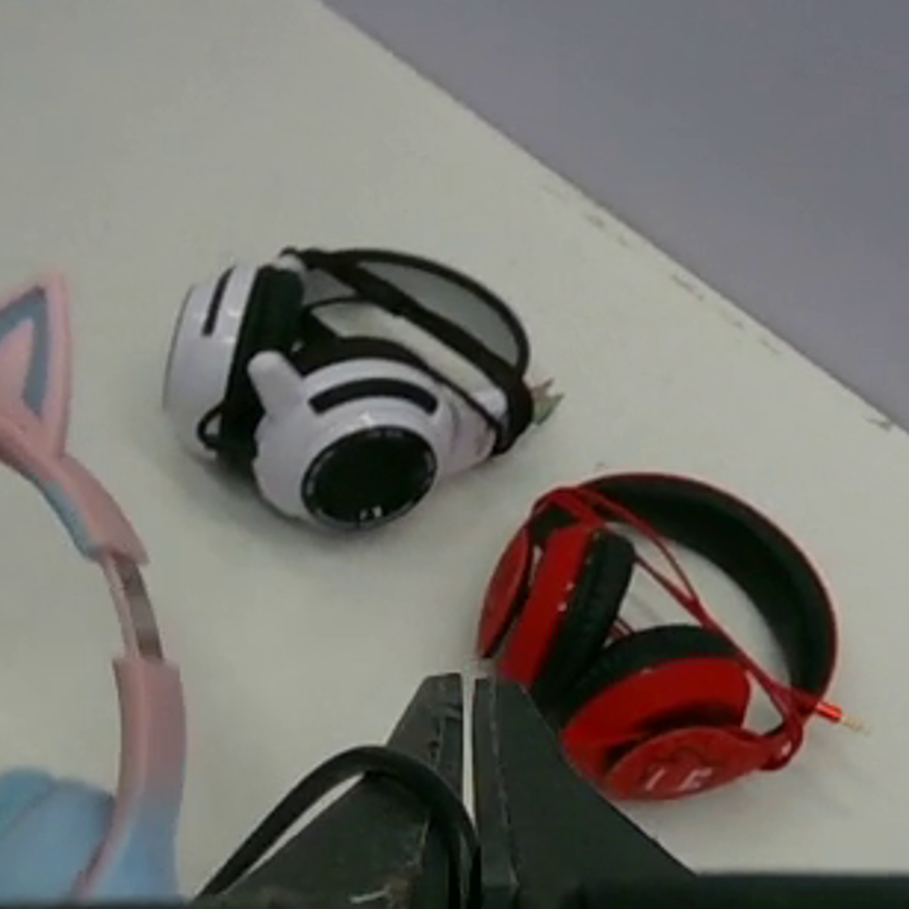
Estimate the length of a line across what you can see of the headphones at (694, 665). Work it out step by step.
Actual size ~ 16.6 cm
Edges: (547, 494), (782, 767)
Size in the image = sqrt((782 - 547)**2 + (767 - 494)**2) = 360 px
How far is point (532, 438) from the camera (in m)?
0.65
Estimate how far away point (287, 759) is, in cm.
50.4
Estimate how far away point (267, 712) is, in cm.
51.5
